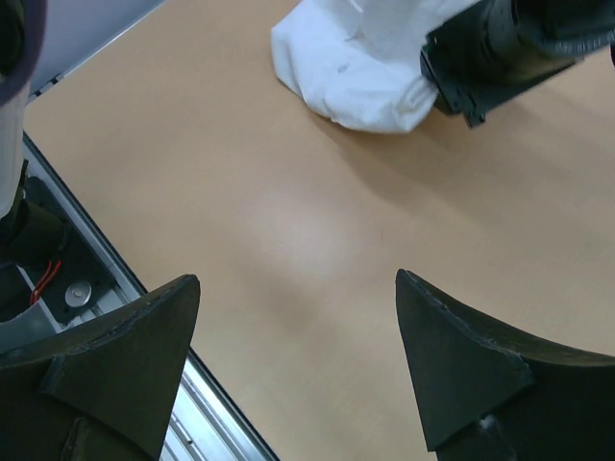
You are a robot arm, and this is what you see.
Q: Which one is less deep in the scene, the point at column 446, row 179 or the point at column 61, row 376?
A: point at column 61, row 376
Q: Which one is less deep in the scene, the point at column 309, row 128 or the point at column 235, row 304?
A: point at column 235, row 304
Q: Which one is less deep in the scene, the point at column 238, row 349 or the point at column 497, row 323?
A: point at column 497, row 323
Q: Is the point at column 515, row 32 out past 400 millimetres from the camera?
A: No
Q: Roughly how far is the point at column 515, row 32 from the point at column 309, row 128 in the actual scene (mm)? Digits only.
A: 272
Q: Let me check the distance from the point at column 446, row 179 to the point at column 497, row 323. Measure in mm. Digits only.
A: 326
